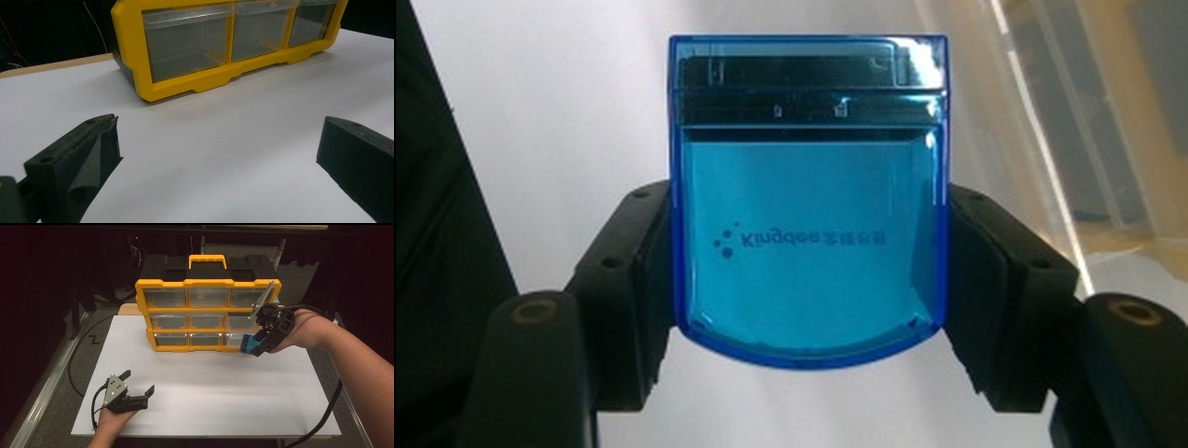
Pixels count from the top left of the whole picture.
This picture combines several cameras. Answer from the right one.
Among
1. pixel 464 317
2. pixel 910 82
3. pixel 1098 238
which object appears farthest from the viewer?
pixel 464 317

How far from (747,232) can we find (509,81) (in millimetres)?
281

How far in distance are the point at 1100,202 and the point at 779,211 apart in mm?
211

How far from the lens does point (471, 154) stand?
299mm

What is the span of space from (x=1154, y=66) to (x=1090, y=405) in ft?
0.574

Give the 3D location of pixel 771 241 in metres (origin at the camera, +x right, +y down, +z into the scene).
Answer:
(-0.004, 0.003, 0.089)

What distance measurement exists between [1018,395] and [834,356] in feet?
0.097

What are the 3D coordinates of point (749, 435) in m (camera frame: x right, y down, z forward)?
(-0.027, 0.132, 0.320)

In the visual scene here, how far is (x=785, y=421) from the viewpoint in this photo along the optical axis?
12.63 inches

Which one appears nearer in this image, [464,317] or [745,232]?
[745,232]

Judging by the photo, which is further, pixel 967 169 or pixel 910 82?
pixel 967 169

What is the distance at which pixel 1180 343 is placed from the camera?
66 mm

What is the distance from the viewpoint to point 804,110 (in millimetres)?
87

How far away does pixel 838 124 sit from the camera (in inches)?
3.46

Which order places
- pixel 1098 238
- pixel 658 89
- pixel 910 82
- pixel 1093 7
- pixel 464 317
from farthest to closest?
pixel 464 317, pixel 658 89, pixel 1098 238, pixel 1093 7, pixel 910 82

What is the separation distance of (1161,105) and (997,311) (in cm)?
16.4

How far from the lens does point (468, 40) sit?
0.295 meters

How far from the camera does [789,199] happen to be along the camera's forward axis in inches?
3.49

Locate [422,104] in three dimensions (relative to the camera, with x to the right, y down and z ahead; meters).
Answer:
(-0.275, -0.089, 0.357)

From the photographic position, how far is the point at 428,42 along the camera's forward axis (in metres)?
0.294

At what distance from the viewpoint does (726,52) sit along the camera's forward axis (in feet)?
0.277

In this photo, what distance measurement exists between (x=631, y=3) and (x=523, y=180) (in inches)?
5.02

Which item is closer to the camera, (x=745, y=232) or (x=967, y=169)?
(x=745, y=232)
